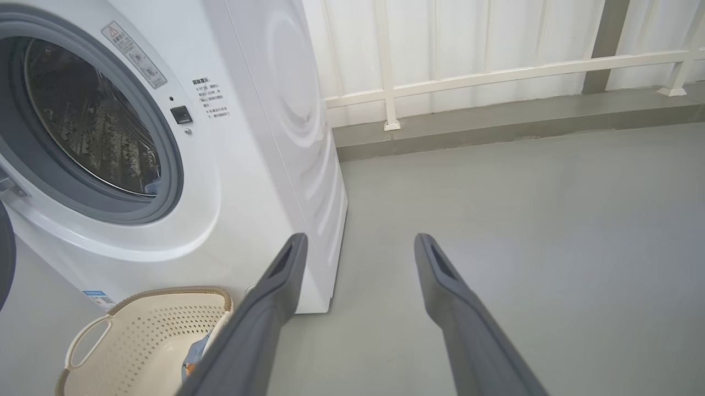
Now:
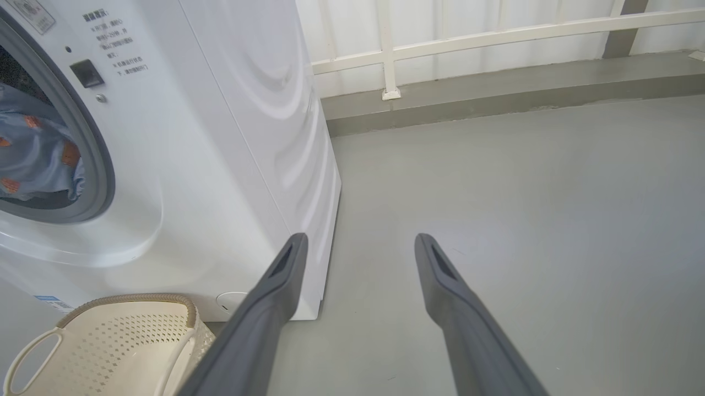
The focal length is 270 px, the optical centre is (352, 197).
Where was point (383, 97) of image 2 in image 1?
[385, 128]
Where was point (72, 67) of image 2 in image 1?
[172, 110]
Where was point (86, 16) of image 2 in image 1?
[194, 81]
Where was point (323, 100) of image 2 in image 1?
[333, 130]
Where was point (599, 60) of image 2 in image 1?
[579, 95]
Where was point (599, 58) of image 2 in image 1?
[579, 94]
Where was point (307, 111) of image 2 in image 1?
[322, 141]
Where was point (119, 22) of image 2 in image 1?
[216, 85]
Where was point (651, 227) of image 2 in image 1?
[613, 239]
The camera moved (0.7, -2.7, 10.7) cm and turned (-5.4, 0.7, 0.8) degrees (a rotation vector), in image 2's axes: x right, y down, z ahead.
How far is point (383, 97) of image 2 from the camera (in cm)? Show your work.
In image 1: (385, 128)
Lens distortion: small
With the camera's turn undone = (385, 128) rotated by (5.4, -0.7, -0.8) degrees = (381, 100)
Disparity in y = 100 - 97 = 3 px, too small to triangulate
Depth by eye ≈ 102.9 cm
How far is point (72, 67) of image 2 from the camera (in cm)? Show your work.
In image 1: (172, 110)
Lens distortion: too large to triangulate
Depth by eye ≈ 22.9 cm
